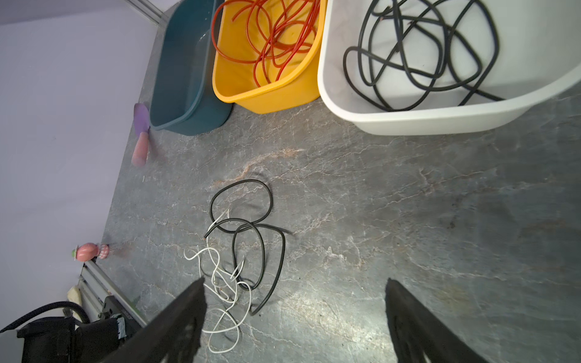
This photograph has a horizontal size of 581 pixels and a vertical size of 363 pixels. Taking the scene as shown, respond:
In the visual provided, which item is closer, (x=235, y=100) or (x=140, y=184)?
(x=235, y=100)

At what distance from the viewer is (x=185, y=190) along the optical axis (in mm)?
387

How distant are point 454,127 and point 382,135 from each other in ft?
0.220

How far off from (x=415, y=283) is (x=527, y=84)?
0.166m

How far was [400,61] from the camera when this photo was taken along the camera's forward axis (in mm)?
203

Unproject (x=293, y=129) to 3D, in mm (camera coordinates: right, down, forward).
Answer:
(5, -64, 268)

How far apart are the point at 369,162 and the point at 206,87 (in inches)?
9.52

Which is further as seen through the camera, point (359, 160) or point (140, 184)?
point (140, 184)

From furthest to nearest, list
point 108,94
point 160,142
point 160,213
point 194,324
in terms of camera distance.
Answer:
point 108,94
point 160,142
point 160,213
point 194,324

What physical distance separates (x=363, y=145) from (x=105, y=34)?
2.598 ft

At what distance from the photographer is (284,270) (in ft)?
0.794

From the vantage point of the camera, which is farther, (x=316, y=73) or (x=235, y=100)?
(x=235, y=100)

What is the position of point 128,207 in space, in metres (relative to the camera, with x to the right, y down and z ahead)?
(-0.398, 0.059, 0.517)

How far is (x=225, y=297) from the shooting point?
0.287 m

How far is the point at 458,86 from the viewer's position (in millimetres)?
169

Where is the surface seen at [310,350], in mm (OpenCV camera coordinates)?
(20, 158, 211)

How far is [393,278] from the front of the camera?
18.0 centimetres

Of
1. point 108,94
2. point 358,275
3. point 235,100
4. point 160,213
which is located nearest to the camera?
point 358,275

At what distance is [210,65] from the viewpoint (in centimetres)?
29.5

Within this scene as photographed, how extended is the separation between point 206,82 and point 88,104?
20.07 inches

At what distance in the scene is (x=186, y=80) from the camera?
426 millimetres

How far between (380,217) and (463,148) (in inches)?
3.37

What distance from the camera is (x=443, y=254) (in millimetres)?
164
